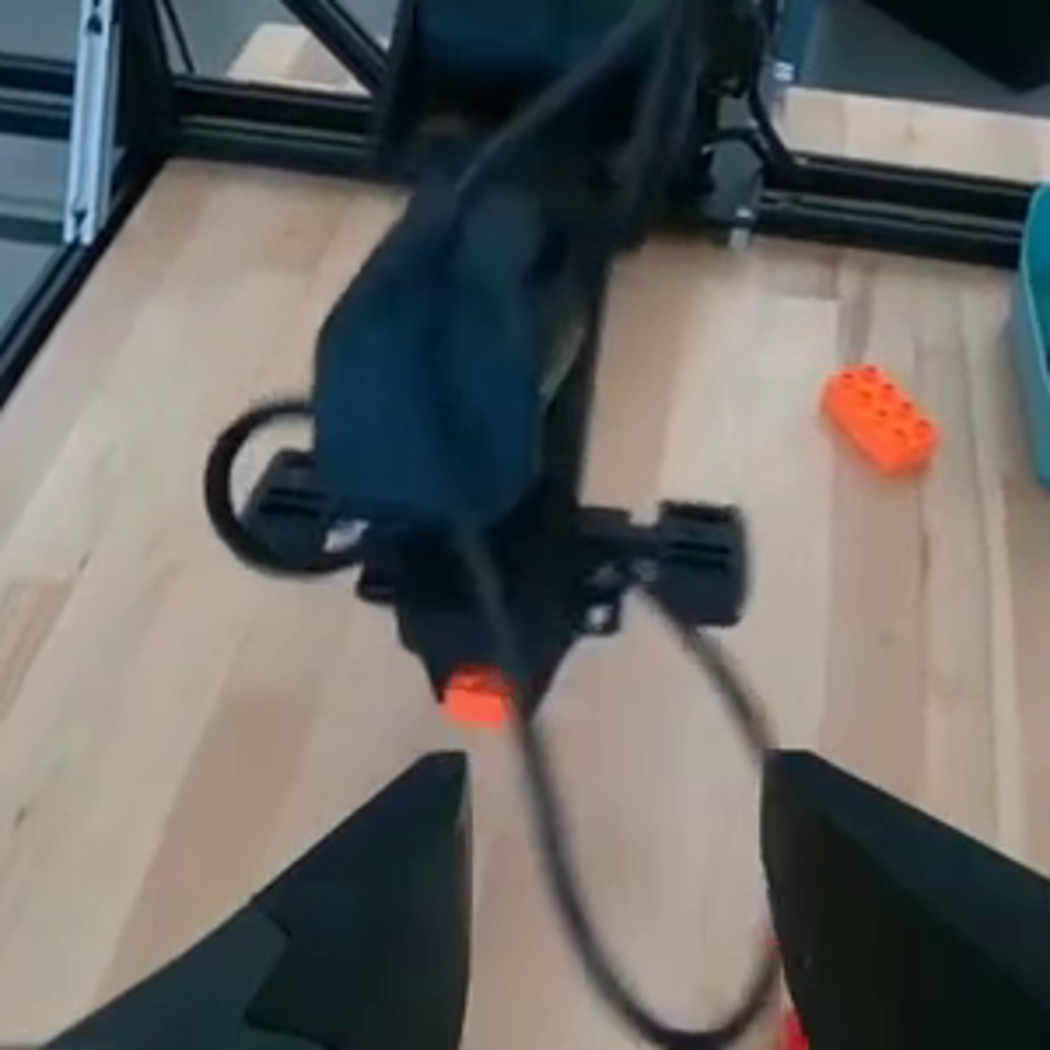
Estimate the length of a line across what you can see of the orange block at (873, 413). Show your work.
Real size ≈ 7.3 cm
Edge pixels: (835, 375), (924, 464)
Apparent size = √((924 − 835)² + (464 − 375)²) = 126 px
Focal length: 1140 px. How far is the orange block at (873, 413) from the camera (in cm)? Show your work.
Distance = focal length × real size / apparent size = 1140 × 7.3 / 126 = 66.0 cm
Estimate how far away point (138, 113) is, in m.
0.766
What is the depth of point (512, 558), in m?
0.357
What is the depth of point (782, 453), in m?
0.646
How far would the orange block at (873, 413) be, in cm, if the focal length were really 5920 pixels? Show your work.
Distance = focal length × real size / apparent size = 5920 × 7.3 / 126 = 343.0 cm
